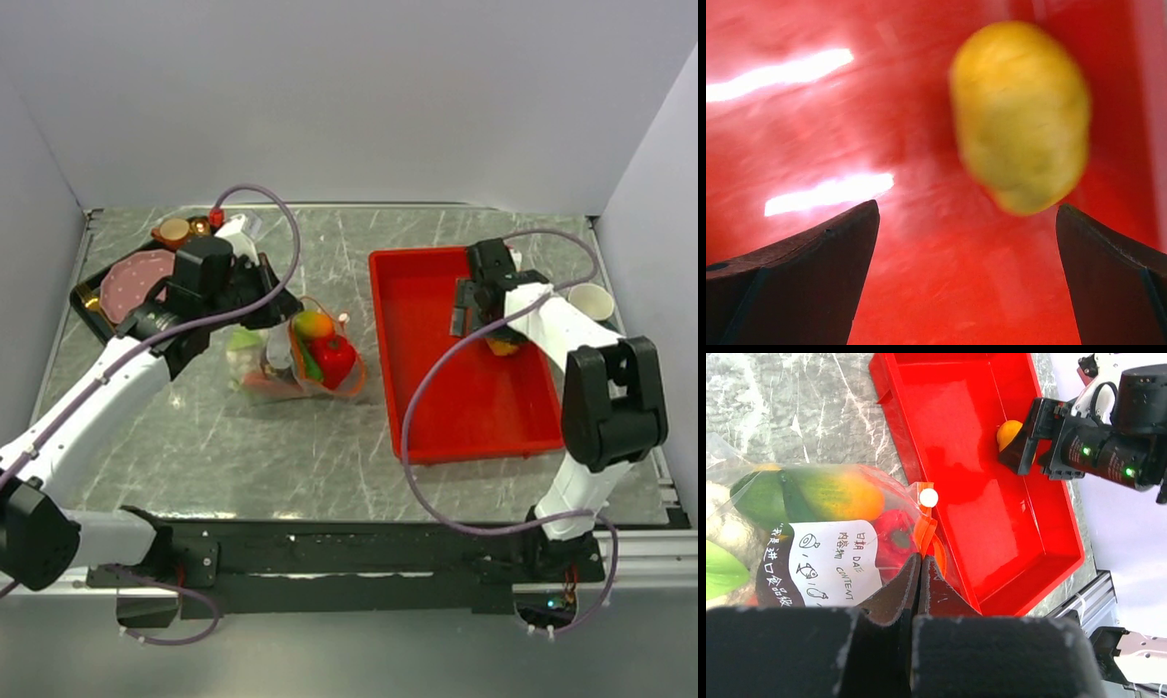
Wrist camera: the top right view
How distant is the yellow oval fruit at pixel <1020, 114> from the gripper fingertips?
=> I'd put it at 5.0 cm.
